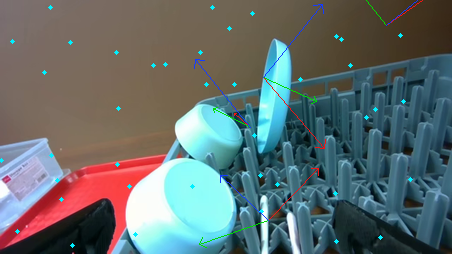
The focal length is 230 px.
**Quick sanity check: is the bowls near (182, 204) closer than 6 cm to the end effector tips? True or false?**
false

